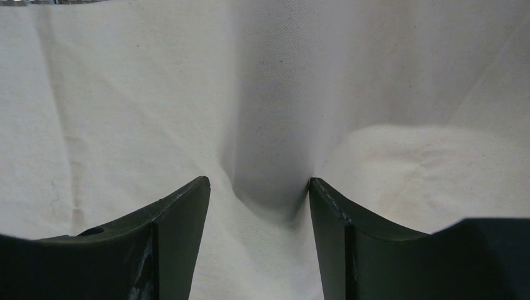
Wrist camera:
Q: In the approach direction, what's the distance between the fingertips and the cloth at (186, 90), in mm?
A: approximately 71 mm
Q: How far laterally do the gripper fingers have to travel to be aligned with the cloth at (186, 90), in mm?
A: left 53 mm
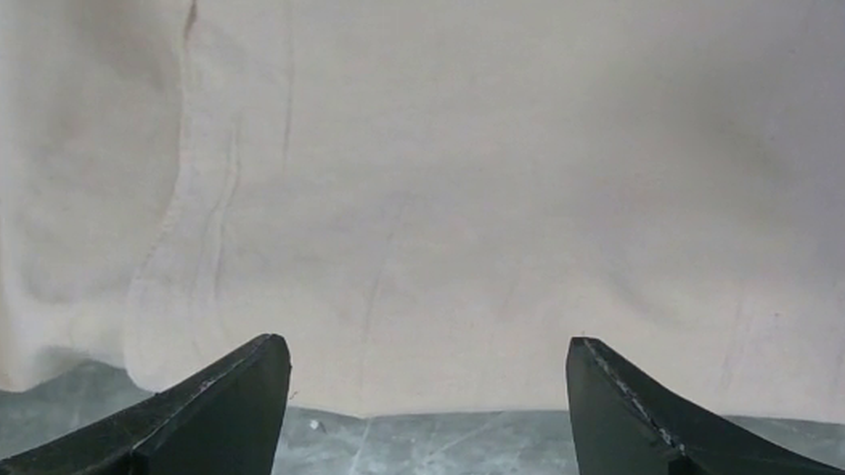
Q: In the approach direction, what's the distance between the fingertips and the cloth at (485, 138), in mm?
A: approximately 148 mm
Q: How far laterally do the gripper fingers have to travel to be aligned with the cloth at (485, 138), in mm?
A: right 18 mm
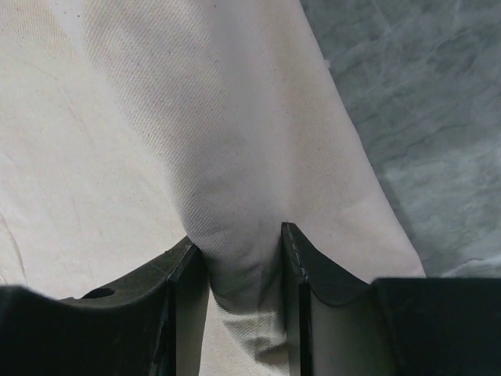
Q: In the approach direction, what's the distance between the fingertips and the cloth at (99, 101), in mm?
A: approximately 58 mm
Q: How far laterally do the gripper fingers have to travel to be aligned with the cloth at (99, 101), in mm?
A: left 75 mm
